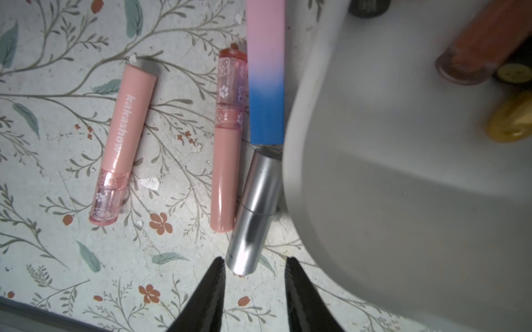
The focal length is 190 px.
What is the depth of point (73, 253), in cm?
15.9
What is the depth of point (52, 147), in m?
0.14
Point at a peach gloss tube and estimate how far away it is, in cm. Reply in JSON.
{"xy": [137, 84], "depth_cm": 11.5}
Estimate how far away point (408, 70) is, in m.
0.11
